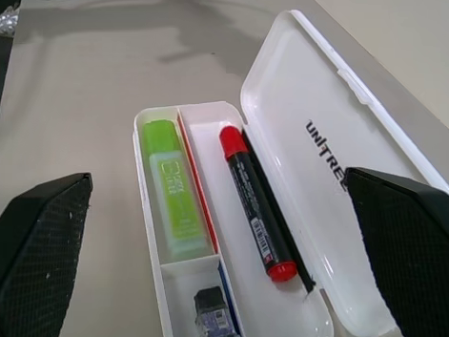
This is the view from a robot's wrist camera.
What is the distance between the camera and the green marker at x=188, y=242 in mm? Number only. 222
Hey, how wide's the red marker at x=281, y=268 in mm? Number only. 15
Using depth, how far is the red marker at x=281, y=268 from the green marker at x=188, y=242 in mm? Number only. 55
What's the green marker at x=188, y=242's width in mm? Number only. 24
